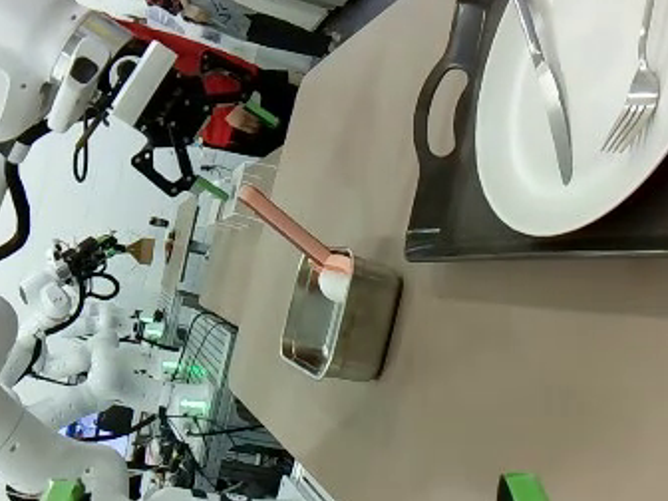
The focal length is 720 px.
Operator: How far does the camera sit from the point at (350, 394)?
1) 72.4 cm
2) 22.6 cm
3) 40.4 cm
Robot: 1
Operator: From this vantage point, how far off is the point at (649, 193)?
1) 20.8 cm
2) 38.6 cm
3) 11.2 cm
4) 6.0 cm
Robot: 2
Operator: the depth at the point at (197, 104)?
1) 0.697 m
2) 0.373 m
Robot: 1
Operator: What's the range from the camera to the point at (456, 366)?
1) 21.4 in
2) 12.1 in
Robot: 1
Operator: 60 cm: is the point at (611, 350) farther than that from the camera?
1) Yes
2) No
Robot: 2
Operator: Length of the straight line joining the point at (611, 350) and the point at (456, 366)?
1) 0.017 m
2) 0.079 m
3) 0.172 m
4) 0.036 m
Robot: 3
